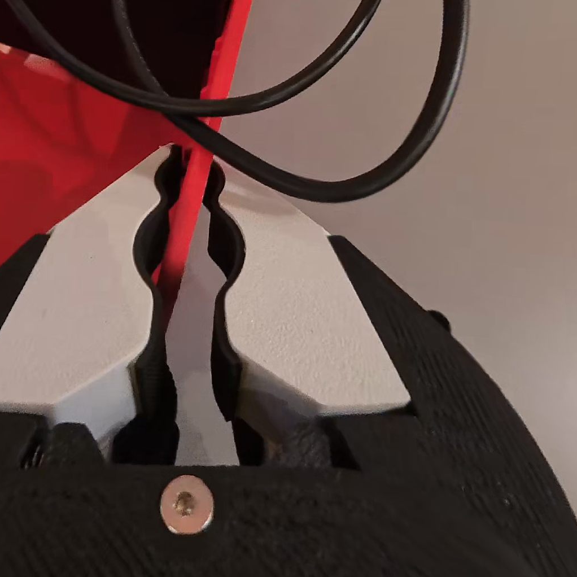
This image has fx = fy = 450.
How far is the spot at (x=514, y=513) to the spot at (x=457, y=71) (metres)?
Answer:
roughly 0.078 meters
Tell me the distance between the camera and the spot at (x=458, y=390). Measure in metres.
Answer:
roughly 0.077 meters
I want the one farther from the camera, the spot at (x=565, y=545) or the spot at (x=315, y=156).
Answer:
the spot at (x=315, y=156)
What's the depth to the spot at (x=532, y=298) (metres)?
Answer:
roughly 0.242 meters
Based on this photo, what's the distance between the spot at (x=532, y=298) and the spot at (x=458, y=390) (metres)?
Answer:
roughly 0.186 meters
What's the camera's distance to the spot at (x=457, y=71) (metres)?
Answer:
roughly 0.097 meters
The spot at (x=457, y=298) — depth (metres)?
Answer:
roughly 0.233 meters
